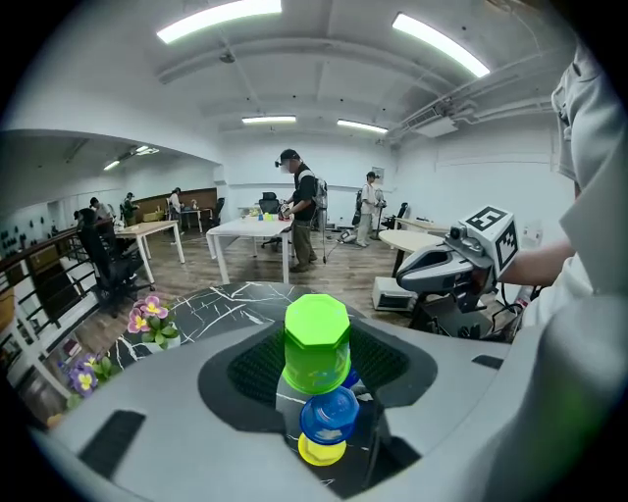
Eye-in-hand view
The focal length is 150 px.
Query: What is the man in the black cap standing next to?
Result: He is standing next to a white table.
Query: Please report the distance between the lens and the upside-down green cup at <316, 339>. In centimeters, please. Just the number.
Result: 8
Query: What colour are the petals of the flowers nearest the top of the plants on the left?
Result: Pink, with yellow centres.
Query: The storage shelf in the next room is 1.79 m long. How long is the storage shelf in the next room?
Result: 1.79 m
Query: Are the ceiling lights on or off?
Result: The ceiling lights are on.
